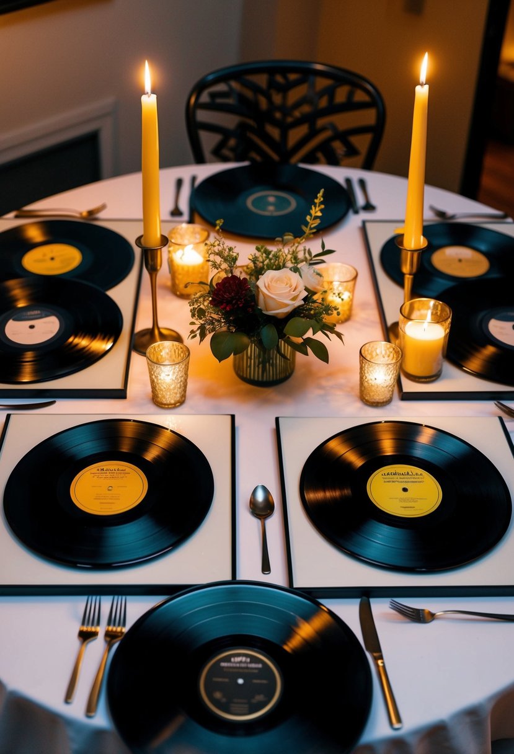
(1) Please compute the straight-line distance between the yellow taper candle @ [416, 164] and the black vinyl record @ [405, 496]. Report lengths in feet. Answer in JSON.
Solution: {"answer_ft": 1.6}
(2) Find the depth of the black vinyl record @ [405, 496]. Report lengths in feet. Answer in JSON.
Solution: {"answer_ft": 5.5}
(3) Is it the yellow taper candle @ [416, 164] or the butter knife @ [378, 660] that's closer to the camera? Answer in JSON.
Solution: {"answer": "butter knife"}
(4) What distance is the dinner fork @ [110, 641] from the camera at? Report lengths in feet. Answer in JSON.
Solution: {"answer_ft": 5.0}
